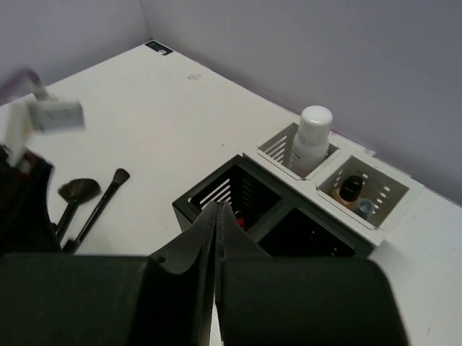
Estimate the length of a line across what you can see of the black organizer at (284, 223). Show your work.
Actual span ≈ 18.3 cm
Opposite edges: (192, 188), (356, 233)
Span in the image = √((356 - 192)² + (233 - 188)²) = 170 px
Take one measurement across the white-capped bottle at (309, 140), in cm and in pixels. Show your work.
Actual span ≈ 4.0 cm
Opposite edges: (295, 136), (327, 146)
Span in the image = √((327 - 295)² + (146 - 136)²) = 34 px
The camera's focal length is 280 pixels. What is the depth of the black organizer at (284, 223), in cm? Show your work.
Depth = focal length · actual span / span in the image = 280 · 18.3 / 170 = 30.1 cm
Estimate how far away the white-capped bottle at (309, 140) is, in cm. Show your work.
Depth = focal length · actual span / span in the image = 280 · 4.0 / 34 = 32.9 cm
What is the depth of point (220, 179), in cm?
34.7
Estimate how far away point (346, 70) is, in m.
0.488
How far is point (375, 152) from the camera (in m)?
0.540
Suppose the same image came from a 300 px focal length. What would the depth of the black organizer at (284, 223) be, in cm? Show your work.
Depth = focal length · actual span / span in the image = 300 · 18.3 / 170 = 32.3 cm
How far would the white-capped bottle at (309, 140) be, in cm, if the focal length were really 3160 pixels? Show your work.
Depth = focal length · actual span / span in the image = 3160 · 4.0 / 34 = 371.8 cm
